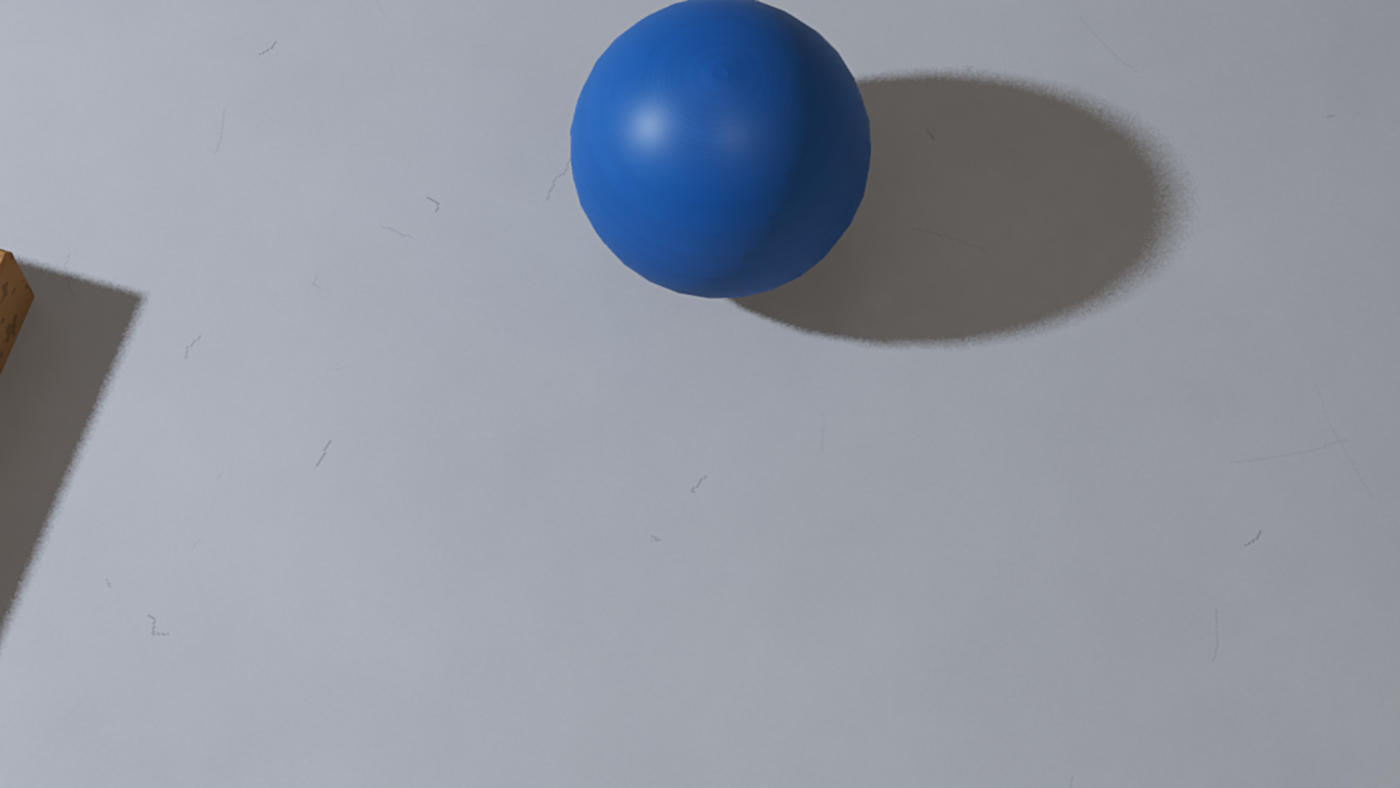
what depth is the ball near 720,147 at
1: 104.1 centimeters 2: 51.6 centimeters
2
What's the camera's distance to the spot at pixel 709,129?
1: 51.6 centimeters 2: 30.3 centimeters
1
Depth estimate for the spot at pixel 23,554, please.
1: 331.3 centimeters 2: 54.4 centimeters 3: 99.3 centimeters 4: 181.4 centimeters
2
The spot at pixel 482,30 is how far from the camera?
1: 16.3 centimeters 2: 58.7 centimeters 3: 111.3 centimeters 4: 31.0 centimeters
2
